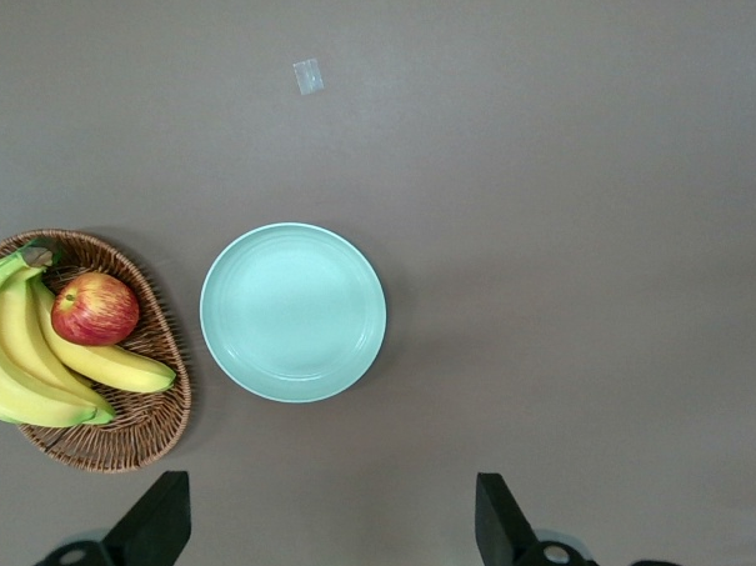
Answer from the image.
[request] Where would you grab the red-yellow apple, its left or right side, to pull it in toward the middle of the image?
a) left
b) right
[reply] b
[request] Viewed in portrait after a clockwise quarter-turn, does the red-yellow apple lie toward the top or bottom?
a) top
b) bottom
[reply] a
